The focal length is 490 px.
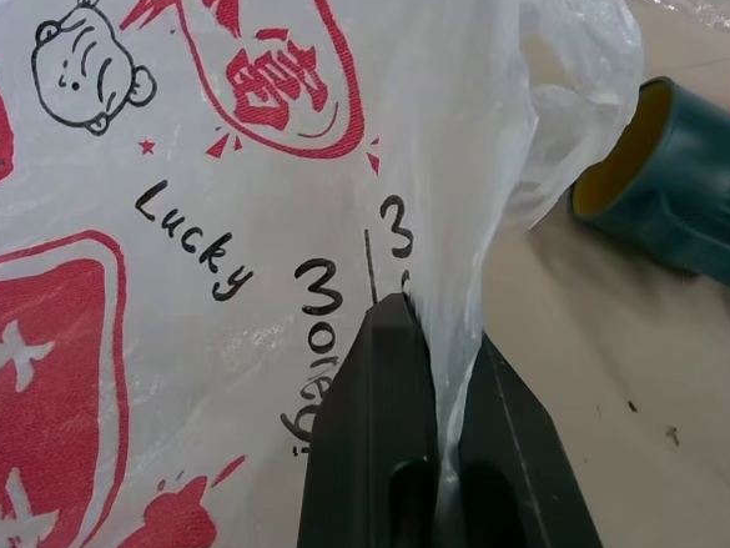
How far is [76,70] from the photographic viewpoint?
173 mm

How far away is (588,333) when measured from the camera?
0.703 ft

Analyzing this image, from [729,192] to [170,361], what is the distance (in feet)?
0.71

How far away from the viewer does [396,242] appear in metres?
0.10

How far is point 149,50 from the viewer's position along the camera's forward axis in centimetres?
16.8

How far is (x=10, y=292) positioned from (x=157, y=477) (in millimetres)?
78

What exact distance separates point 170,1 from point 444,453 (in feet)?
0.58

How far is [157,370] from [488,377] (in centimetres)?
10.5

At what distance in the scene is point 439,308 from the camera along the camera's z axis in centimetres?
7.7

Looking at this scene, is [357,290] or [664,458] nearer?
[357,290]

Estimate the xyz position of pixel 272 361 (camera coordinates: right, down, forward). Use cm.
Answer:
(-2.4, 2.3, 13.1)

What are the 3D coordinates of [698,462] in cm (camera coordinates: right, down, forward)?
(13.7, 7.8, 19.9)

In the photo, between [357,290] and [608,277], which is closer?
[357,290]

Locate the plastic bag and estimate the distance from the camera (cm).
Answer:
(151, 225), 15.4 cm

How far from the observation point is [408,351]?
72mm

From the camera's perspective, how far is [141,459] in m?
0.14

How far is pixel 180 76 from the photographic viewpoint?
0.539 ft
